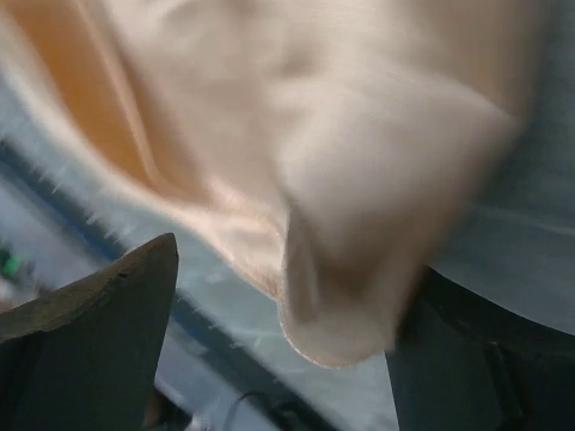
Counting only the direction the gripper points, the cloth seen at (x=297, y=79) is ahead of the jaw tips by 2 cm.
